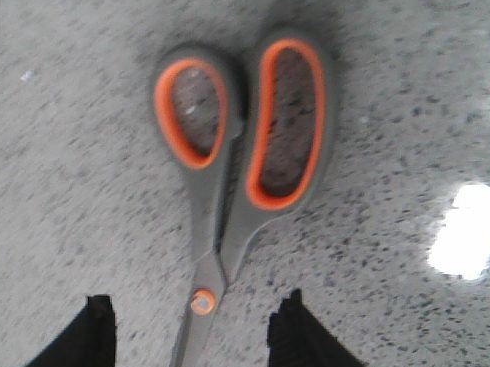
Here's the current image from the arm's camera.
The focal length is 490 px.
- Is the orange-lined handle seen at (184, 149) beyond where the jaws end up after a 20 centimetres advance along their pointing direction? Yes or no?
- No.
